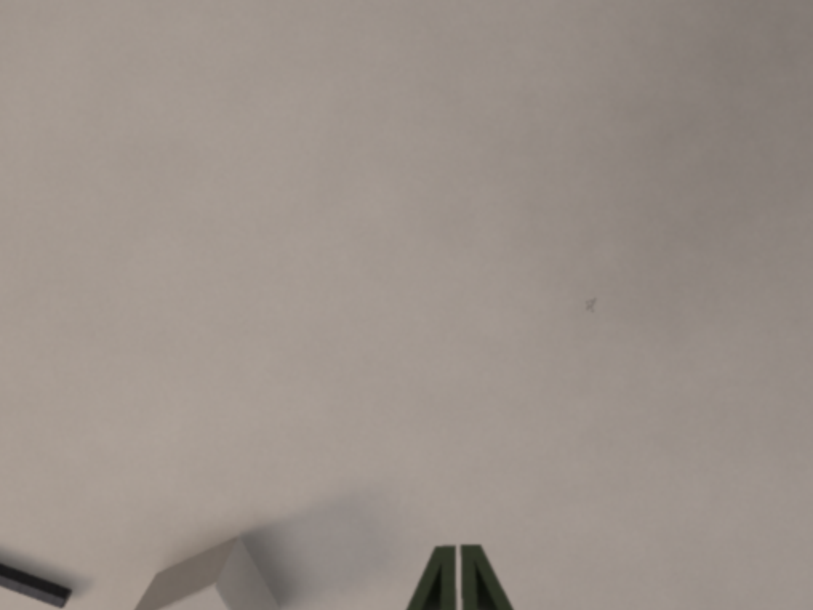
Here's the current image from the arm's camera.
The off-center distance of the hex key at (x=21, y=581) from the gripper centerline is 11.7 cm to the left.
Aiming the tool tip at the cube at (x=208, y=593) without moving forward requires 6.1 cm to the left and 5.1 cm down.
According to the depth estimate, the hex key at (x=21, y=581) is 23.9 cm from the camera.
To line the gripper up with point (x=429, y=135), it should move 0.6 cm to the left and 6.0 cm up.
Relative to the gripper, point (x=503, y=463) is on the right.
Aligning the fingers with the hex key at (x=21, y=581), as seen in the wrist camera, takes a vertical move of 5.9 cm down.
